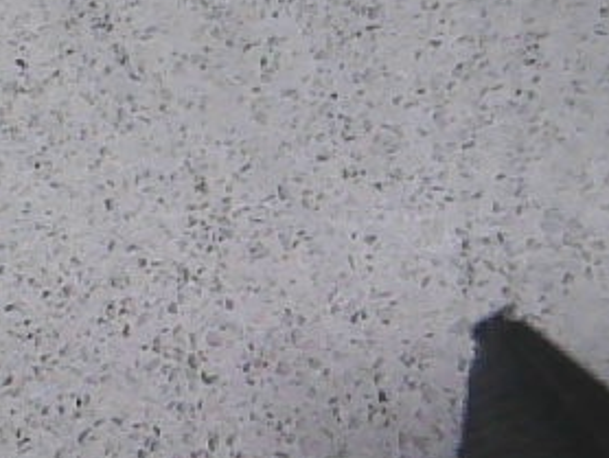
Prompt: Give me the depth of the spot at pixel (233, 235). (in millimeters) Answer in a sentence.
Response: The camera is separated from the spot at pixel (233, 235) by 264 mm.

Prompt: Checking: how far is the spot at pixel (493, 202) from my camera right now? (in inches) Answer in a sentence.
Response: From the lens, the spot at pixel (493, 202) is about 10.0 in away.

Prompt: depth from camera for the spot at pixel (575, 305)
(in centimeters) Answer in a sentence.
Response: From the viewpoint of this photo, the spot at pixel (575, 305) is 24.2 cm away.

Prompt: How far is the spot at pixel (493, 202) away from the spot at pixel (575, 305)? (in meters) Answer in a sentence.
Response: The real-world distance between the spot at pixel (493, 202) and the spot at pixel (575, 305) is approximately 0.029 m.

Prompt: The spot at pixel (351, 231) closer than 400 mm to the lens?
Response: Yes.

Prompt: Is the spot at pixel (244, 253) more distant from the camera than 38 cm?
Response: No.

